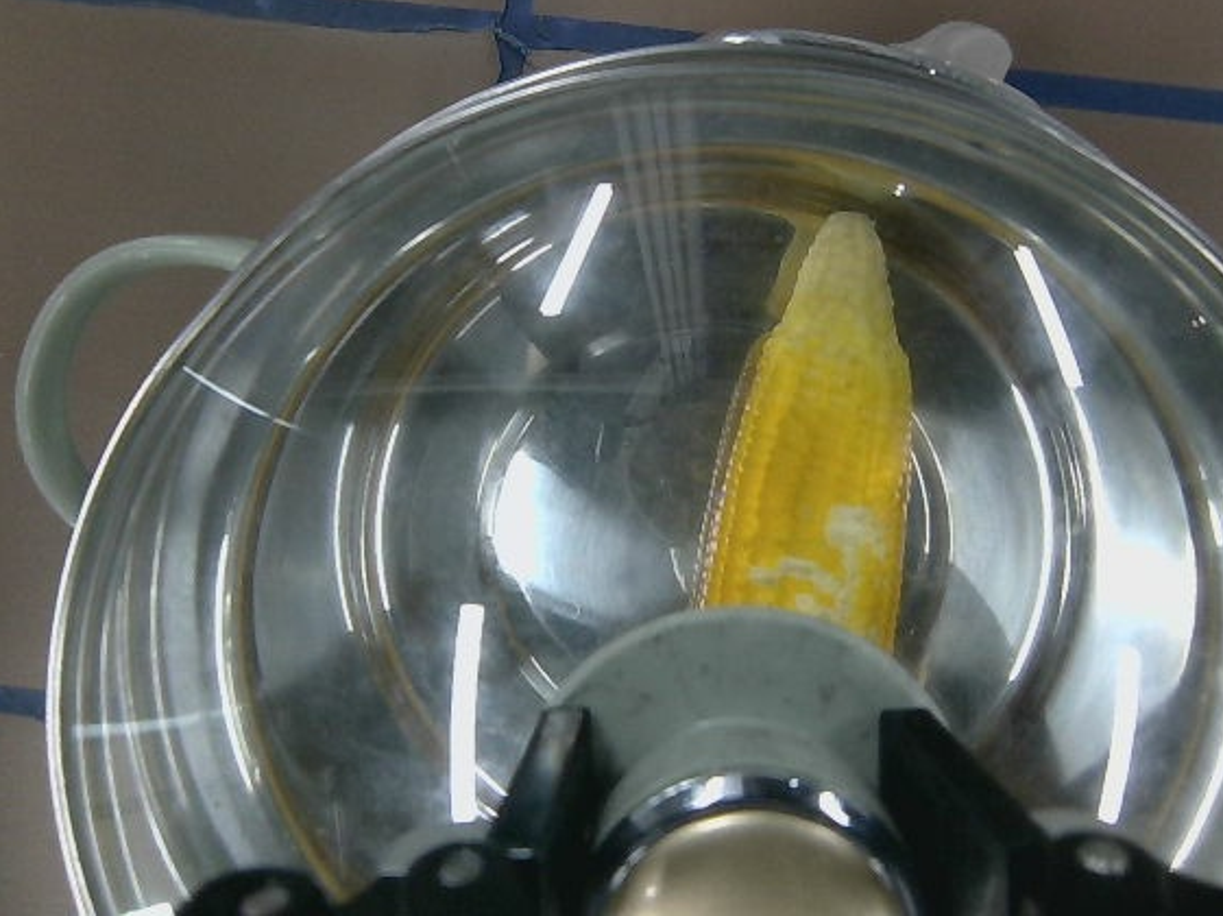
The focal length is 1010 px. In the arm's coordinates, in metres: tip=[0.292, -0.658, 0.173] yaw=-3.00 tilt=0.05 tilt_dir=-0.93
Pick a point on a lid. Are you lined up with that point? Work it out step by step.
Lid: at (406, 478)
Going straight down, the gripper lands at: (735, 757)
Error right in the picture ≈ -0.083 m
Error up in the picture ≈ 0.030 m
Picture right, in the arm's axes = (cos(yaw), sin(yaw)) = (cos(-3.00), sin(-3.00)) = (-0.990, -0.141)
Picture up, in the arm's axes = (-sin(yaw), cos(yaw)) = (0.141, -0.990)
Move = error right × picture right + error up × picture up = -0.083 × (-0.990, -0.141) + 0.030 × (0.141, -0.990) = (0.086, -0.018) m
New position = tip + move = (0.292, -0.658) + (0.086, -0.018) = (0.378, -0.676) m
Length of the move = √(0.086² + (-0.018)²) = 0.088 m
Lined up (within 0.02 m)? 0.088 ≥ 0.02, so no
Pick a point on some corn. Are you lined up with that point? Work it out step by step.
Corn: at (803, 522)
Going straight down, the gripper lands at: (735, 757)
Error right in the picture ≈ 0.019 m
Error up in the picture ≈ 0.022 m
Picture right, in the arm's axes = (cos(yaw), sin(yaw)) = (cos(-3.00), sin(-3.00)) = (-0.990, -0.141)
Picture up, in the arm's axes = (-sin(yaw), cos(yaw)) = (0.141, -0.990)
Move = error right × picture right + error up × picture up = 0.019 × (-0.990, -0.141) + 0.022 × (0.141, -0.990) = (-0.016, -0.024) m
New position = tip + move = (0.292, -0.658) + (-0.016, -0.024) = (0.276, -0.682) m
Length of the move = √((-0.016)² + (-0.024)²) = 0.029 m
Lined up (within 0.02 m)? 0.029 ≥ 0.02, so no
